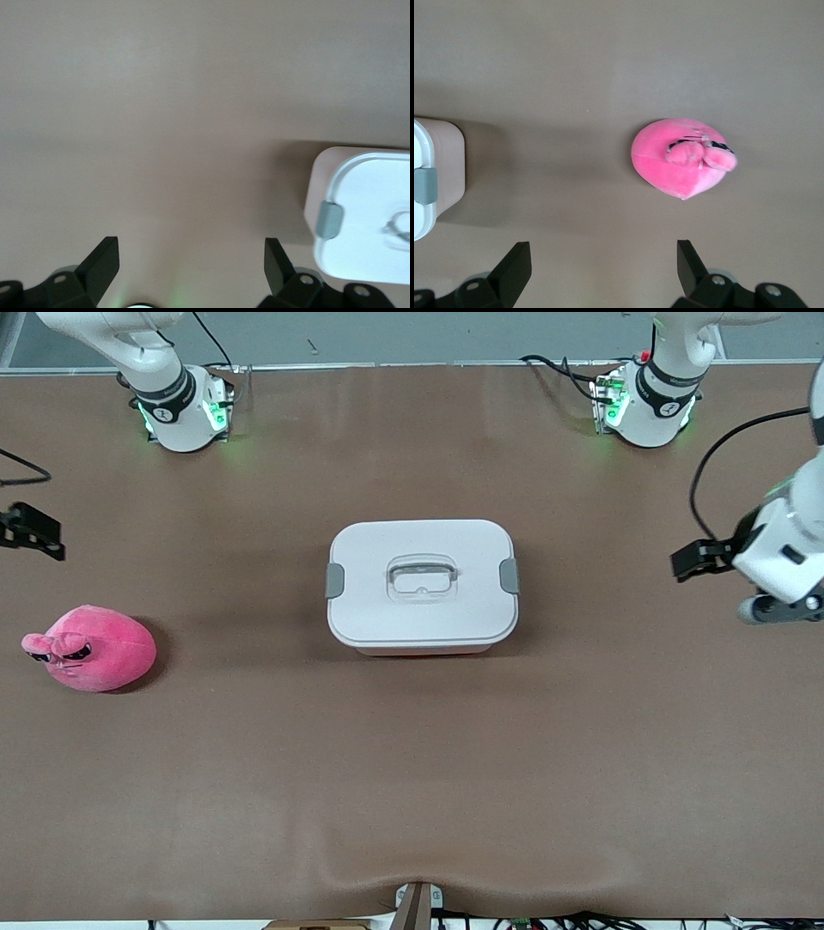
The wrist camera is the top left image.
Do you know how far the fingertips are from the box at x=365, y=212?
roughly 35.8cm

